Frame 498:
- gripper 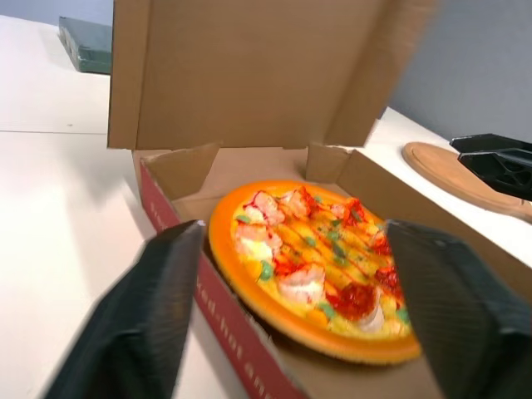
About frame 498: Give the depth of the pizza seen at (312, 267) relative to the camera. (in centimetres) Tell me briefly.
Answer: 19.5 cm.
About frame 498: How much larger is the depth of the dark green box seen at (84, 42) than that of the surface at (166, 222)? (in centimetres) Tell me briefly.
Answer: Roughly 21.3 cm farther from the camera.
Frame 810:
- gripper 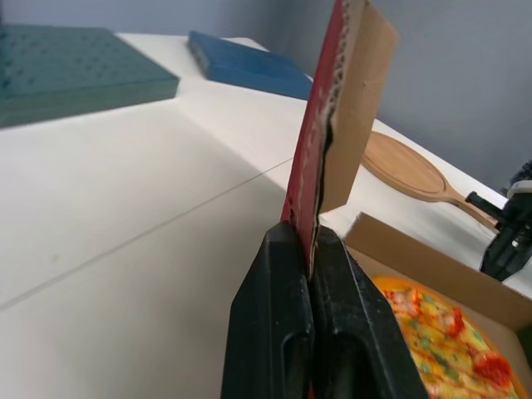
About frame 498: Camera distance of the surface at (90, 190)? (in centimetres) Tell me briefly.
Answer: Roughly 23.0 cm from the viewpoint.
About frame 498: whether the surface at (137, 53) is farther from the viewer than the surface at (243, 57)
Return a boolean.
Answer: False
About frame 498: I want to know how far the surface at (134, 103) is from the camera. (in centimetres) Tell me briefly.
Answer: 20.7 cm or so.
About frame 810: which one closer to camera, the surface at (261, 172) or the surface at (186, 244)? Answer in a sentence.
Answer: It's the surface at (186, 244).
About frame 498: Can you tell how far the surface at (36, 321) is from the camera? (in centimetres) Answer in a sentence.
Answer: That's 15.1 cm.
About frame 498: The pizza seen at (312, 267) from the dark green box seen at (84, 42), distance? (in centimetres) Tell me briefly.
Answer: 41.1 cm
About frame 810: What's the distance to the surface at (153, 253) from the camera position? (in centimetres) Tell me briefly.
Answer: Close to 24.8 cm.
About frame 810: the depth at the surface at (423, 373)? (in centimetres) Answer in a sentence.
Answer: The camera is 22.9 cm from the surface at (423, 373).
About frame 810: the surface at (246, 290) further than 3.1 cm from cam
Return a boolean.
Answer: True
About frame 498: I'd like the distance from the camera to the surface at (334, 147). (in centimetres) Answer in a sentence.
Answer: It's 34.0 cm away.
